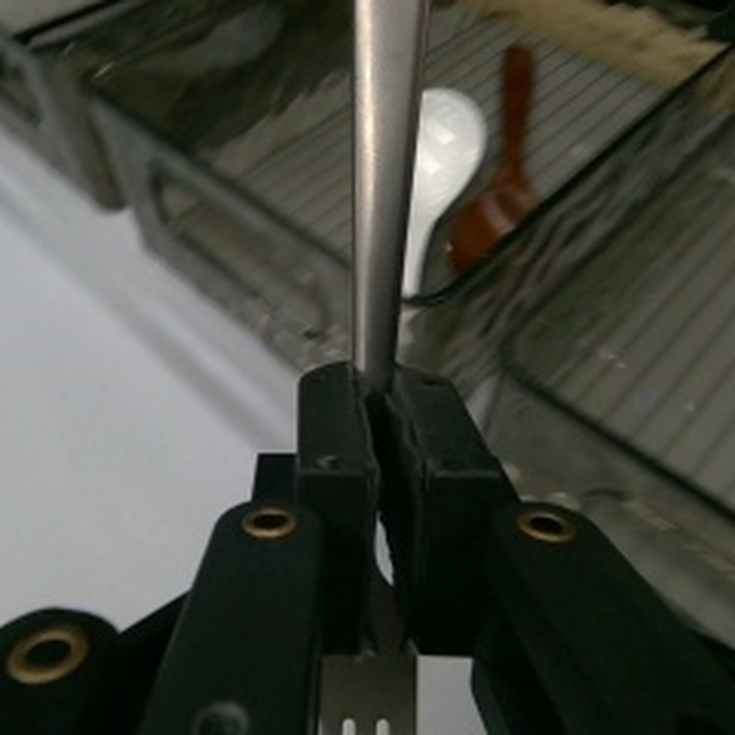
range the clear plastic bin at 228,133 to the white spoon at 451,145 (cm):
10.2
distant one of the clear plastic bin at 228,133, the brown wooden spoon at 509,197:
clear plastic bin
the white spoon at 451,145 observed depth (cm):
28.1
